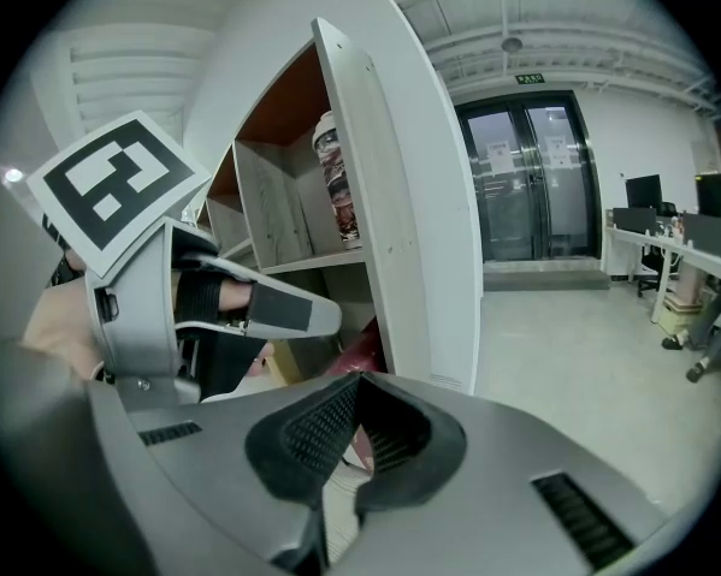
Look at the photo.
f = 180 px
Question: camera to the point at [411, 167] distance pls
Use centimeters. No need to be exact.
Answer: The depth is 24 cm.

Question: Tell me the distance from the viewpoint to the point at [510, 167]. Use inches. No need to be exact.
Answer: That's 68 in.

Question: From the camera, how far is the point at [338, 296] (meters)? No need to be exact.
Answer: Estimated at 0.43 m.

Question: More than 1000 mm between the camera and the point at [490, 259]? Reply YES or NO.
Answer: YES

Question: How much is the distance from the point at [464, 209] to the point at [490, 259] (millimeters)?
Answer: 2842 mm or so.

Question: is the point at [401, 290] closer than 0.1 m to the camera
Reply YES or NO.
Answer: NO

